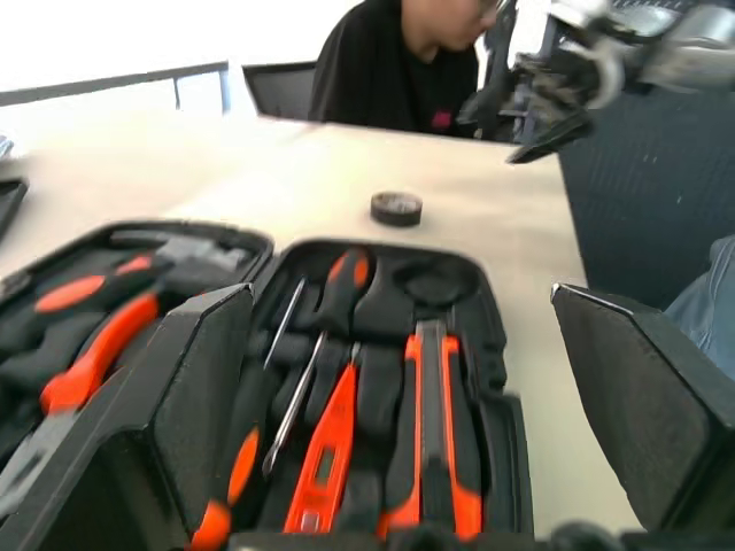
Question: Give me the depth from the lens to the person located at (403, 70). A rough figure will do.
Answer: 86 centimetres.

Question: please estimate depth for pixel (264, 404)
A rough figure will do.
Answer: 21 centimetres.

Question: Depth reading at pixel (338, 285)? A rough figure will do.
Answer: 29 centimetres.

